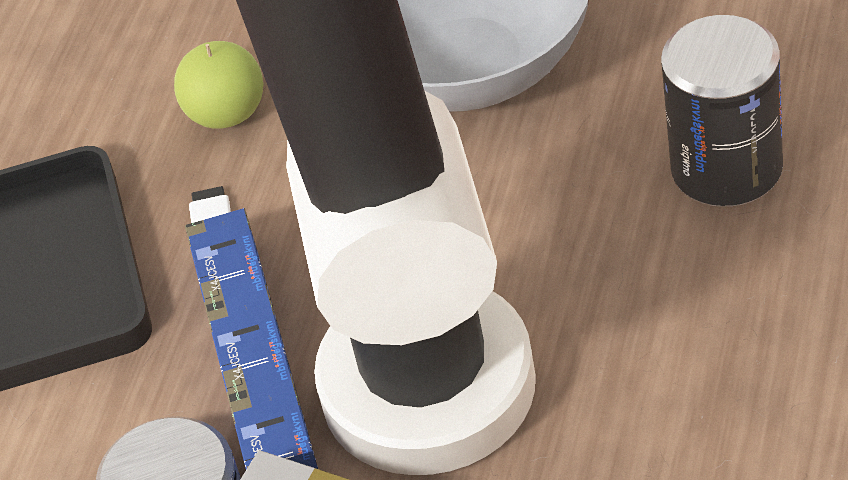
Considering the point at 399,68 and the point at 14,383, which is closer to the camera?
the point at 399,68

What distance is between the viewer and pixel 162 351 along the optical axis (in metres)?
1.483

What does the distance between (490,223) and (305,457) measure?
23.4 centimetres

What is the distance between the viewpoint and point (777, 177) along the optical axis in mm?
1496

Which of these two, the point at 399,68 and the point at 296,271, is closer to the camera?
the point at 399,68

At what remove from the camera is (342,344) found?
142.0 centimetres

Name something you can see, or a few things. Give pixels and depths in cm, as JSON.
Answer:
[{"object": "bowl", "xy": [488, 45], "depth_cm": 162.2}, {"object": "box", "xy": [248, 340], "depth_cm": 143.0}]

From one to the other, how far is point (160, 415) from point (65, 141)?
26.8cm

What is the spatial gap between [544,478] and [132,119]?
0.443 meters

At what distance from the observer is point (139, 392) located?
1463 millimetres

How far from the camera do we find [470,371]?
137.8 cm

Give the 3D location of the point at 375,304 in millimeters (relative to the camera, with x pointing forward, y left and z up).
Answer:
(1276, 27, -36)

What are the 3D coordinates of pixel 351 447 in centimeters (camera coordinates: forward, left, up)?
(139.4, 4.4, -12.7)

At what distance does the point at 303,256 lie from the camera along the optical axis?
152.0 centimetres

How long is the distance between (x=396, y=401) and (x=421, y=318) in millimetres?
103

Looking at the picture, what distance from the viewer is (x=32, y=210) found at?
157.9cm

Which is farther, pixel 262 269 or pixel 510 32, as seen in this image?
pixel 510 32

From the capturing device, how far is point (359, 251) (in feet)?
4.074
